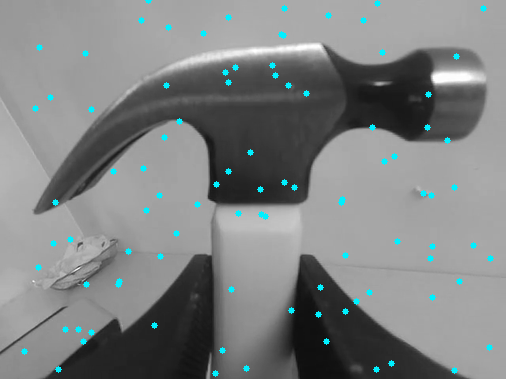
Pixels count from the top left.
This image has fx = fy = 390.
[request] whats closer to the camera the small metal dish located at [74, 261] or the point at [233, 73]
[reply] The point at [233, 73].
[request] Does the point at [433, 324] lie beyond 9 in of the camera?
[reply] Yes.
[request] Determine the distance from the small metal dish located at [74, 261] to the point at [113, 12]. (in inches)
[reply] Approx. 29.2 in.
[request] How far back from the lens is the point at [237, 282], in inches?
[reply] Approx. 3.9 in.
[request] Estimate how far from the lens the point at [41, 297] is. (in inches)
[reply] Approx. 46.3 in.
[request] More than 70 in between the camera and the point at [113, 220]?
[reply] No.
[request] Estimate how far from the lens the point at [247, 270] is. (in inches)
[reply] Approx. 3.8 in.
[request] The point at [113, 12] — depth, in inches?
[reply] Approx. 28.2 in.
